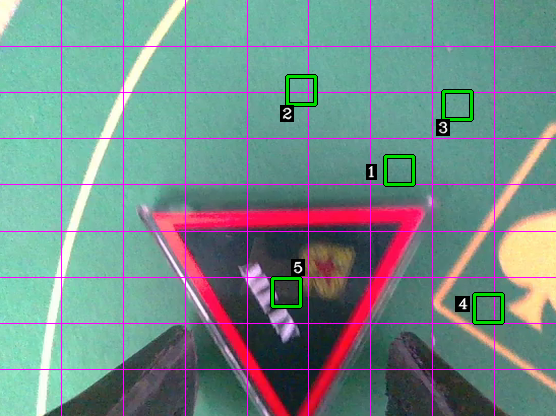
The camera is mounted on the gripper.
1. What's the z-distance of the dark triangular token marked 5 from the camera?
The dark triangular token marked 5 sits about 90 millimetres away.
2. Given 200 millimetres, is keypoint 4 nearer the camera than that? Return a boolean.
true
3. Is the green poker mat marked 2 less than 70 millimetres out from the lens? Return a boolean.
false
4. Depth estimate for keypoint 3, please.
That's 98 millimetres.
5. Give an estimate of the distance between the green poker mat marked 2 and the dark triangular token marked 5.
About 50 millimetres apart.
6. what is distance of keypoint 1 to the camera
About 98 millimetres from the camera.
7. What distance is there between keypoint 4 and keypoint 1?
Around 41 millimetres.
